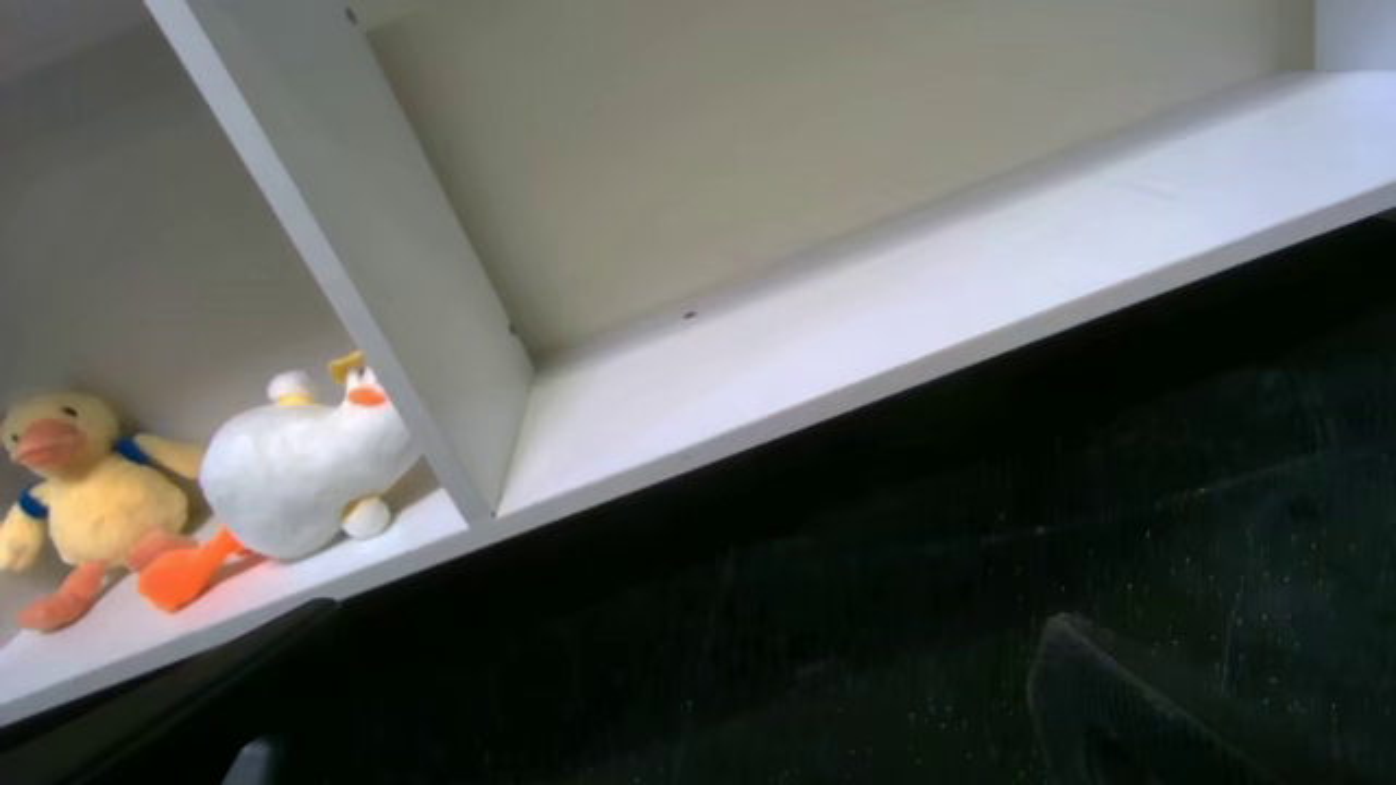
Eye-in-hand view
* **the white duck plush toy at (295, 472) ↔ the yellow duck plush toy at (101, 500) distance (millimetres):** 166
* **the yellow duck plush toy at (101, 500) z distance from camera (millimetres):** 406
